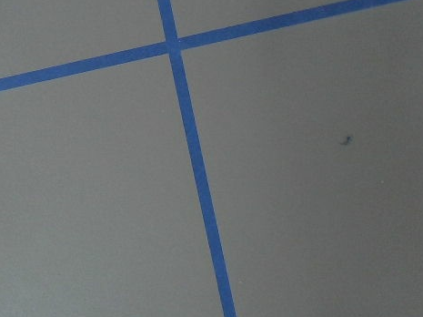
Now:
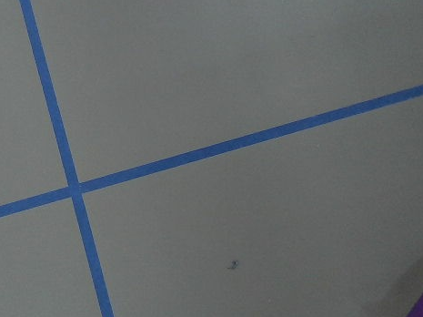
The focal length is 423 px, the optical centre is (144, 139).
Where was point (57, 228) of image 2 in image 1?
[151, 87]
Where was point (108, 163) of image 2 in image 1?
[213, 17]
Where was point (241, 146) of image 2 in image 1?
[372, 5]
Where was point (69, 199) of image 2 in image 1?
[166, 56]
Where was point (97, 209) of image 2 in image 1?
[197, 68]
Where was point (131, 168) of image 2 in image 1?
[239, 25]
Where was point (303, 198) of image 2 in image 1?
out of view
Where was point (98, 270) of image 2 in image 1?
[194, 135]
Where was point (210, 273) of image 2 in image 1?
[319, 148]
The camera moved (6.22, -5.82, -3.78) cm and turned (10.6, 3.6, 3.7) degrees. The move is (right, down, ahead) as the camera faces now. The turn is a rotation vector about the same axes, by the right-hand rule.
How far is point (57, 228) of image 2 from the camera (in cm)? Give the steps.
In image 1: (151, 87)
Lens distortion: small
Without the rotation = (151, 87) rotated by (-10.6, -3.6, -3.7) degrees = (124, 166)
Parallax in x = 124 - 57 = 67 px
Pixels from centre = 124 - 144 = -20 px
Depth = (focal length * move right - pixels from centre * move ahead) / parallax = (423 * 6.22 - (-20) * (-3.78)) / 67 = (2631.06 - 75.6) / 67 = 2555.46 / 67 = 38.1 cm
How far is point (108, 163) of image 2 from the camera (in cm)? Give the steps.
In image 1: (213, 17)
Lens distortion: small
Without the rotation = (213, 17) rotated by (-10.6, -3.6, -3.7) degrees = (179, 96)
Parallax in x = 179 - 108 = 71 px
Pixels from centre = 179 - 144 = 35 px
Depth = (focal length * move right - pixels from centre * move ahead) / parallax = (423 * 6.22 - 35 * (-3.78)) / 71 = (2631.06 - (-132.3)) / 71 = 2763.36 / 71 = 38.9 cm
